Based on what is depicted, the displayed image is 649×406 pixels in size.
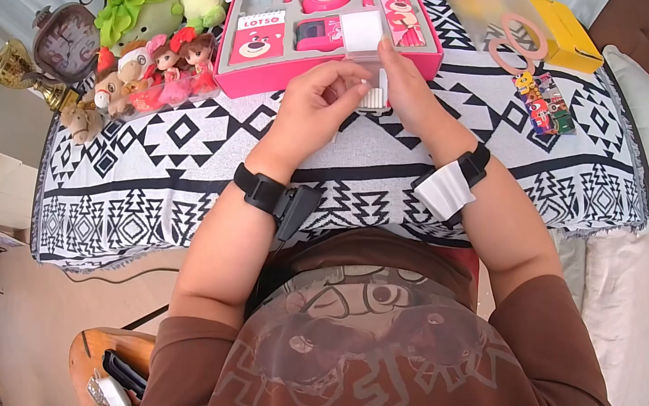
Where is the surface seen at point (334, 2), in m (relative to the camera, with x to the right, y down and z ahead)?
(0.015, -0.325, 0.363)

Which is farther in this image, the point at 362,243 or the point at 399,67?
the point at 362,243

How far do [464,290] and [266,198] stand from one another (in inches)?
13.43

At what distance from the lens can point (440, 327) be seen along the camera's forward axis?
0.761ft

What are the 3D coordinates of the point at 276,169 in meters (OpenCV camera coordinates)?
(-0.051, -0.036, 0.294)

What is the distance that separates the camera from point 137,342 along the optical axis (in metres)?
0.356

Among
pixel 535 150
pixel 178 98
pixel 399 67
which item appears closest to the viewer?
pixel 399 67

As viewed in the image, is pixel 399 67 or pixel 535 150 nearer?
pixel 399 67

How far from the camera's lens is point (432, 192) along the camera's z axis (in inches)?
11.73

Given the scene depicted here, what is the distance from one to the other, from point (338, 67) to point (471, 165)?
17.3cm

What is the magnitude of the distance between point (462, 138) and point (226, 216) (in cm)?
27.7

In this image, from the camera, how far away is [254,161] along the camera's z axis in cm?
29.7

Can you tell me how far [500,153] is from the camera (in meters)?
0.342

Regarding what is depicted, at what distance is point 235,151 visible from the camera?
1.253ft

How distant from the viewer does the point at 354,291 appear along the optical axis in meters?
0.315

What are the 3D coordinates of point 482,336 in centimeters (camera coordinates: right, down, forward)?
(15.1, 12.4, 21.0)

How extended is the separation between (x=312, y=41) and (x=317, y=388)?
41.1cm

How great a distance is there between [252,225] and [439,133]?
0.229 metres

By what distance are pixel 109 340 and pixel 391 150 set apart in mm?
591

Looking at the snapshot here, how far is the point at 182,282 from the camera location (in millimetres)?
302

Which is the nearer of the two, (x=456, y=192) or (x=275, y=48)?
(x=456, y=192)

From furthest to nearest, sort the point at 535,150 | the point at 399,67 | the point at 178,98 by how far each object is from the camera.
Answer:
the point at 178,98 > the point at 535,150 > the point at 399,67

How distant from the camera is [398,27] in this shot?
0.336m
